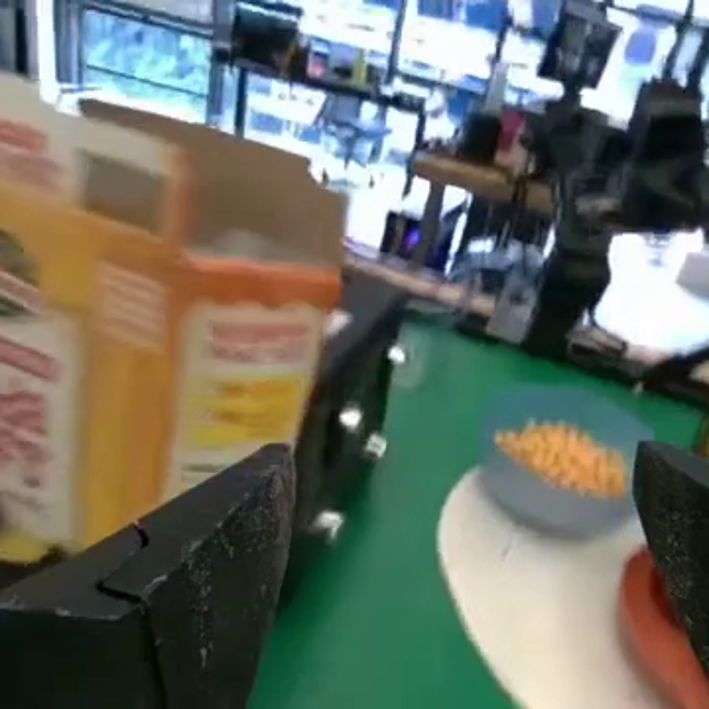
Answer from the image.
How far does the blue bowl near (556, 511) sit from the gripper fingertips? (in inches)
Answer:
about 16.9 inches
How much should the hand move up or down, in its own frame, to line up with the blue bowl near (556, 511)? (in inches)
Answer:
9.2 inches down
